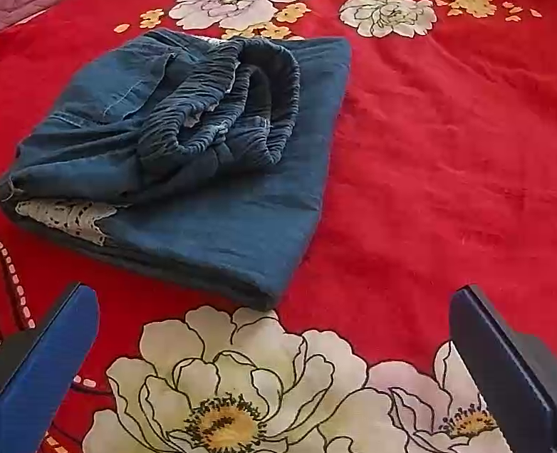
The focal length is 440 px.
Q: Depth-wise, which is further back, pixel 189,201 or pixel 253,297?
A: Pixel 189,201
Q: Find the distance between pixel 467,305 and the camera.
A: 10 cm
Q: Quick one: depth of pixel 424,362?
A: 18 cm
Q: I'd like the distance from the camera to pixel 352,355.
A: 19 cm
